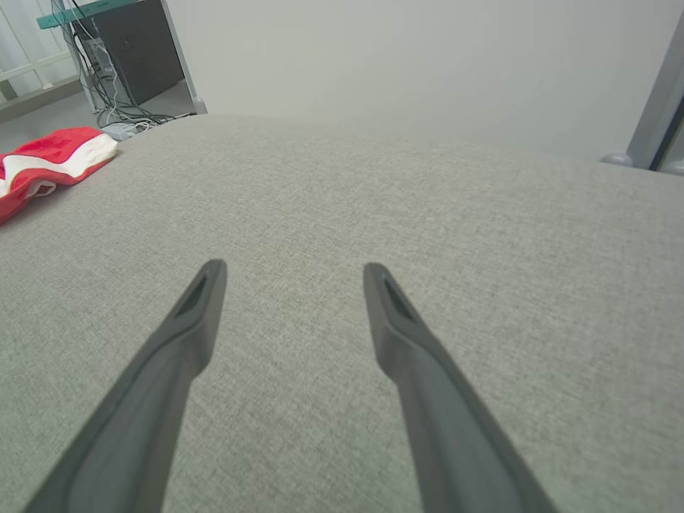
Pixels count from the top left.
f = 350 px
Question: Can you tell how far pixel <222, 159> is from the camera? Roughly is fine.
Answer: 34 cm

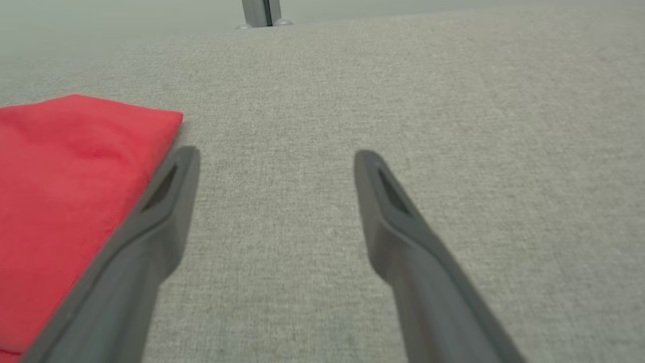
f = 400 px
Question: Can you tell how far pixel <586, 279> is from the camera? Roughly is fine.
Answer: 17 cm

